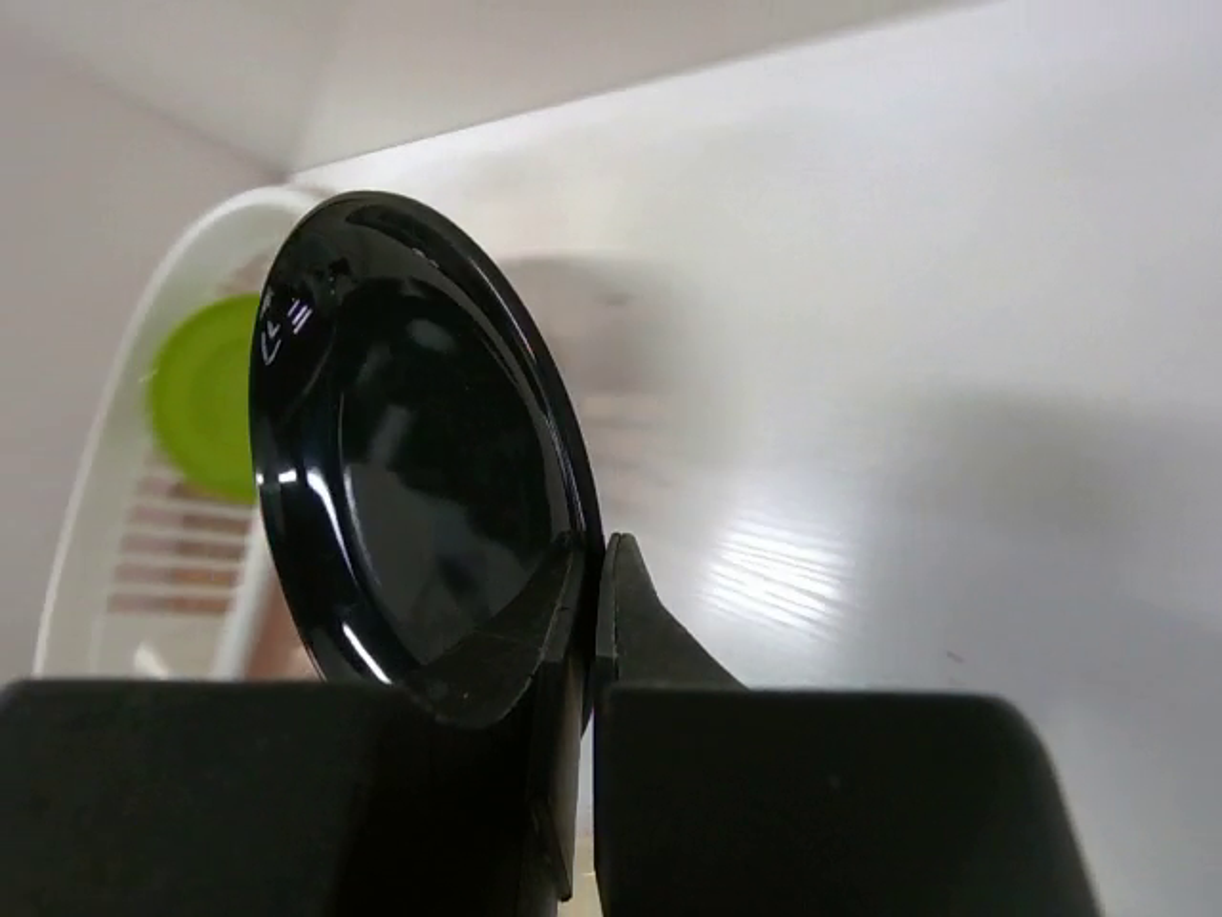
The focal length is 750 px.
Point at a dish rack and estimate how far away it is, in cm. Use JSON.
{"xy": [163, 574], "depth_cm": 57.0}
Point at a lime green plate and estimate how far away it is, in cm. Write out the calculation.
Position in the image: (201, 367)
Opposite edges: (198, 487), (202, 309)
Size in the image = √((202 − 198)² + (487 − 309)²) = 178 px
Physical size ≈ 12.1 cm
Distance from the camera = focal length × physical size ÷ size in the image = 750 × 12.1 ÷ 178 = 51.0 cm
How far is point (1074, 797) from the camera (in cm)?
25.1
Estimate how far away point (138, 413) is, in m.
0.545
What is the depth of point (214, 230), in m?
0.471
